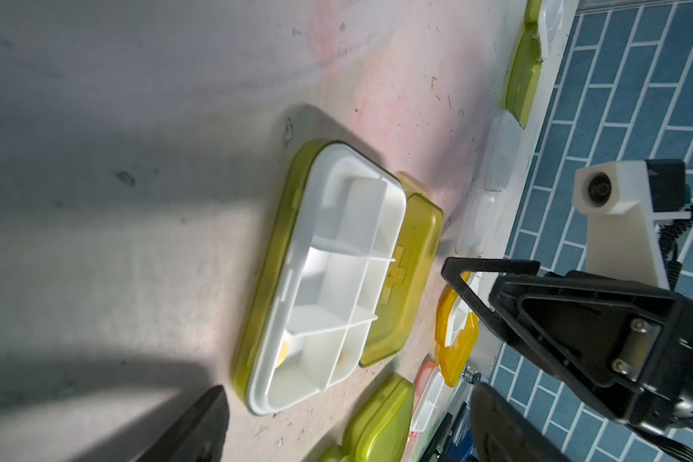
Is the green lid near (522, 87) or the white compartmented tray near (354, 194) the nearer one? The white compartmented tray, it seems.
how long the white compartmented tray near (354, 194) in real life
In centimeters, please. I'd guess 9.2 centimeters.
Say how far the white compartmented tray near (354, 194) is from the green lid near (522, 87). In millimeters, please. 288 millimeters or so.
